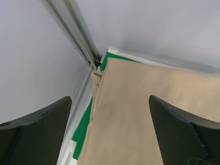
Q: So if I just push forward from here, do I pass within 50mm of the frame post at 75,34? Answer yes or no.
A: no
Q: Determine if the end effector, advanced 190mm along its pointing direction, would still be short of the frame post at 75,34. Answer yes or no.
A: no
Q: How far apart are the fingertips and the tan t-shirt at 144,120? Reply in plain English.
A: The separation between the fingertips and the tan t-shirt at 144,120 measures 106mm.
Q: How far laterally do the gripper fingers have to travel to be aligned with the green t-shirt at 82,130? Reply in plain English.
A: Laterally, the green t-shirt at 82,130 lies away from the gripper tips by 50mm left.
